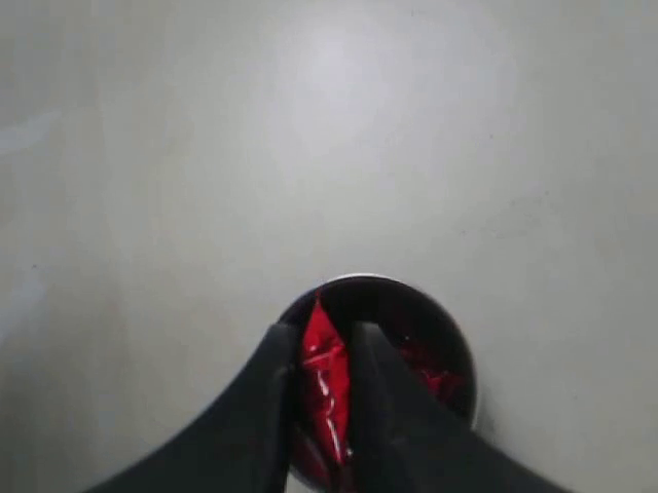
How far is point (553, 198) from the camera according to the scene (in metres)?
0.24

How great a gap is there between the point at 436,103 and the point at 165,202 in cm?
15.7

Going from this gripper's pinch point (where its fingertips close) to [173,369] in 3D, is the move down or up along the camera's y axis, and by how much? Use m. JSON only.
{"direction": "down", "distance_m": 0.039}

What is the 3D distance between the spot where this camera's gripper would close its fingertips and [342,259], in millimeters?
131

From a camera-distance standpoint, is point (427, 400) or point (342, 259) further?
point (342, 259)

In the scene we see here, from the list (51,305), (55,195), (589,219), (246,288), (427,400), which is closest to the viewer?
(427,400)

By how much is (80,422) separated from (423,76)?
24.9cm

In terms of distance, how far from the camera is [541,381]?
214 mm

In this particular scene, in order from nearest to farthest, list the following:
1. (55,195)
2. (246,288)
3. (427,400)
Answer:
(427,400) → (246,288) → (55,195)

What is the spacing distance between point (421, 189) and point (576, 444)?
0.13m

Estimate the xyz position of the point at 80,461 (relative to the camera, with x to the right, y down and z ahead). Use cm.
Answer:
(-11.9, 11.4, 24.6)

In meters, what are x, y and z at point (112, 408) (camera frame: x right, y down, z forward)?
(-0.106, 0.090, 0.251)

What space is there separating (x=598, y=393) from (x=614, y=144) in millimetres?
114

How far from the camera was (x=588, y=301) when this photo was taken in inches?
8.65

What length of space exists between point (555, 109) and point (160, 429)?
24.6 cm

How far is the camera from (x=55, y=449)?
0.823 ft

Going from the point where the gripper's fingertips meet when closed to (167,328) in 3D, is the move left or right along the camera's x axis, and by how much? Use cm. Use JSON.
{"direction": "left", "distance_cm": 8.1}

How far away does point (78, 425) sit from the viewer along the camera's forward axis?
0.25m

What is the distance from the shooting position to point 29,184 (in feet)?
1.01

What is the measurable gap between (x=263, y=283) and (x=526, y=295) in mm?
124

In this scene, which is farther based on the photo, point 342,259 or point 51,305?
point 51,305

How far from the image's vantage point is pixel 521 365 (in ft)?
0.71

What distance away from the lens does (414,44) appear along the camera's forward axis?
28.1 centimetres

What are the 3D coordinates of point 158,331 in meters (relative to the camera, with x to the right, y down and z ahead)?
(-0.086, 0.054, 0.259)

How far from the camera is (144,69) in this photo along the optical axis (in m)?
0.32

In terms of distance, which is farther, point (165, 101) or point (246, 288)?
point (165, 101)

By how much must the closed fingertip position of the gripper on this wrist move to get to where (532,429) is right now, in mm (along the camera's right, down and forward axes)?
(84, 52, 89)
